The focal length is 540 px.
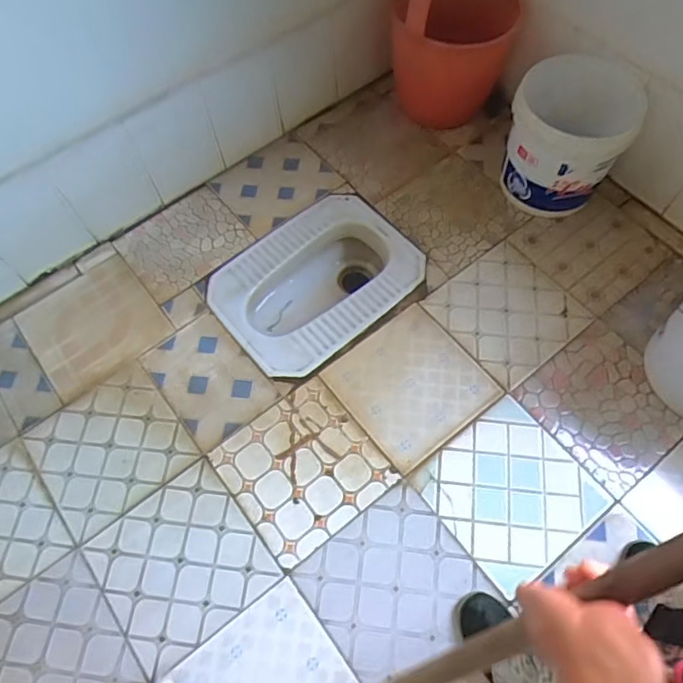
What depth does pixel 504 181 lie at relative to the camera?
1.339 m

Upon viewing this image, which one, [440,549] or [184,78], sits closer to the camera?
[440,549]

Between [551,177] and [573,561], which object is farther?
[551,177]

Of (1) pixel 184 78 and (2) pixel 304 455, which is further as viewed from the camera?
(1) pixel 184 78

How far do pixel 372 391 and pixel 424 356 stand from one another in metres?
0.142

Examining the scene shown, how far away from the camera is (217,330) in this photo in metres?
1.252

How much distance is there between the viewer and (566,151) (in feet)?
3.828

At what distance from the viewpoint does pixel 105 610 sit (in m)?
1.023

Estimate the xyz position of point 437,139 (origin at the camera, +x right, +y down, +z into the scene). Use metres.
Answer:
(0.255, -0.536, 1.432)

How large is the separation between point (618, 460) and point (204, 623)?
87.8cm

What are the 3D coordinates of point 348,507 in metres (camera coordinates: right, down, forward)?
(0.014, 0.335, 1.091)

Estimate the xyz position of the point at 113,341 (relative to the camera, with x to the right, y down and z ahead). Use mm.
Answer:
(-533, -1, 1265)

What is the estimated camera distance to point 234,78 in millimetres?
1307

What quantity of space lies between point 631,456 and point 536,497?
221mm

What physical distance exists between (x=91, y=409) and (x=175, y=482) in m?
0.262

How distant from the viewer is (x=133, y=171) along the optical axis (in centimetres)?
133.4

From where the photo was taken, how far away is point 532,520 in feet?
3.507

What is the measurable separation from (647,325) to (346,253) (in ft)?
2.434

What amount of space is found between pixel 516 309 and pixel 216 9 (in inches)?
34.54

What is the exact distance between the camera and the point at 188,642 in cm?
99.8

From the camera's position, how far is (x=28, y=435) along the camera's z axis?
1175mm
